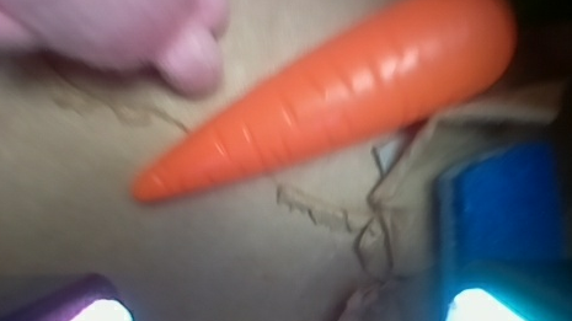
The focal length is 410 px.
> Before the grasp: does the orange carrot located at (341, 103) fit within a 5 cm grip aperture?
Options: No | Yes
Yes
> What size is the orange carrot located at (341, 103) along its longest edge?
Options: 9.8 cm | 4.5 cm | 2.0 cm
9.8 cm
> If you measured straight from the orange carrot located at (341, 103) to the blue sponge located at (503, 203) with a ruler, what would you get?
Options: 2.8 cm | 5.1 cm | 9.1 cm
5.1 cm
